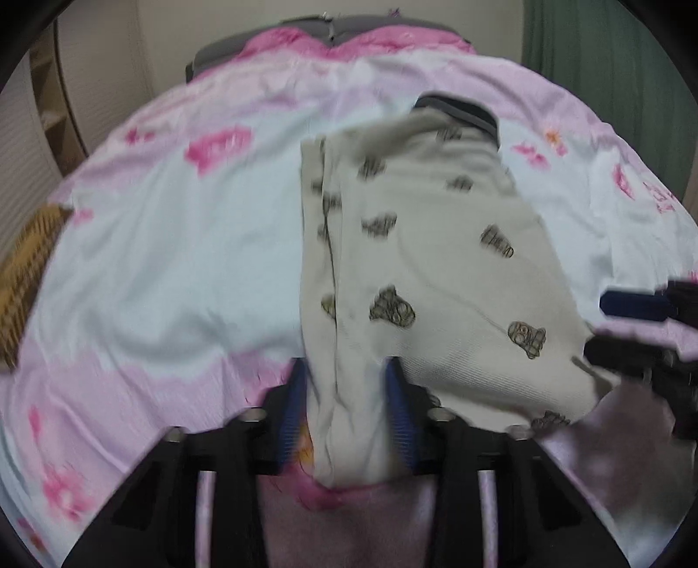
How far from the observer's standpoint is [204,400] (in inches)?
4.73

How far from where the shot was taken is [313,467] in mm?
104

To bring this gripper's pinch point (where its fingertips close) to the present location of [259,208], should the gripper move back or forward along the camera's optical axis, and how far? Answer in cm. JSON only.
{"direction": "forward", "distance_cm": 4.7}

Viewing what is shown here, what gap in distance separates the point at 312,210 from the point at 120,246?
162 millimetres

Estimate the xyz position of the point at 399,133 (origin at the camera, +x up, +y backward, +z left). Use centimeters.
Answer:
(11.8, -16.5, -3.9)

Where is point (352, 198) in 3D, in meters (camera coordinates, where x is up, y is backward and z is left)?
(0.062, -0.160, -0.004)

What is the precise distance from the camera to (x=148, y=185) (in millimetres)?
181

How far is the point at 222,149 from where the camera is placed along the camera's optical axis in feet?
0.64

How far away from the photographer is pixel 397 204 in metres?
0.16

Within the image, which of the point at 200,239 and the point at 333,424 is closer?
the point at 333,424

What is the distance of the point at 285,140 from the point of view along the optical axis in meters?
0.21

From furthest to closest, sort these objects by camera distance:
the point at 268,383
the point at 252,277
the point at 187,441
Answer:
the point at 252,277, the point at 268,383, the point at 187,441

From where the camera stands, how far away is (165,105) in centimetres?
38.2

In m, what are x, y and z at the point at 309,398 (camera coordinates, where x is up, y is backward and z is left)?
(-0.045, -0.113, 0.016)

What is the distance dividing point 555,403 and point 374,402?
0.277 feet

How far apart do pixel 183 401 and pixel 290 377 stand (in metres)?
0.07

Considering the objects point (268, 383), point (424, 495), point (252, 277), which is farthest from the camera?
point (252, 277)

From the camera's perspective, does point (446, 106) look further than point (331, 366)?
Yes

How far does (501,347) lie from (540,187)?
0.599 ft

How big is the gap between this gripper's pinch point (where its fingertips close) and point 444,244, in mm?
82

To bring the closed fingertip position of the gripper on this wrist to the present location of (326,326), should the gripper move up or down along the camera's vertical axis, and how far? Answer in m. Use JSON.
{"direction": "up", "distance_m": 0.021}

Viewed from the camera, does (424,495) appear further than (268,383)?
No

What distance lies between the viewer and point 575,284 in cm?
14.0

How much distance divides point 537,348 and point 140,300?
0.727 ft

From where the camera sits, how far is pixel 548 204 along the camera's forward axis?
6.68 inches

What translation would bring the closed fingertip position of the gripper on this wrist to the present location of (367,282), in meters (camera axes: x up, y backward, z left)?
(0.042, 0.000, -0.011)

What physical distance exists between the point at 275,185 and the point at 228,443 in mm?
180
